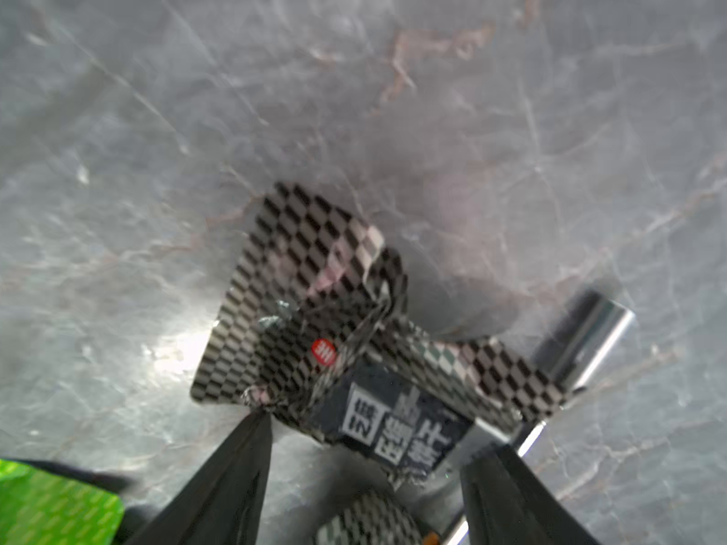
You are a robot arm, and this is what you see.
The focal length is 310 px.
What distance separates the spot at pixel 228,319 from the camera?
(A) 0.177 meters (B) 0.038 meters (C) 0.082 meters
C

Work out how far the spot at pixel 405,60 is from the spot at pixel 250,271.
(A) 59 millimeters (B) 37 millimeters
A

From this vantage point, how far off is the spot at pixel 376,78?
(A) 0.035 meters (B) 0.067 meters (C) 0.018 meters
B

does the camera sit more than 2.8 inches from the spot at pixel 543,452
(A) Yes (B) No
A

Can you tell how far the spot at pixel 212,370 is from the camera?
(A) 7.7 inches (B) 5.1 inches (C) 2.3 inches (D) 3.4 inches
D

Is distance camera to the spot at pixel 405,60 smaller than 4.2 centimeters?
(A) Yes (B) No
B

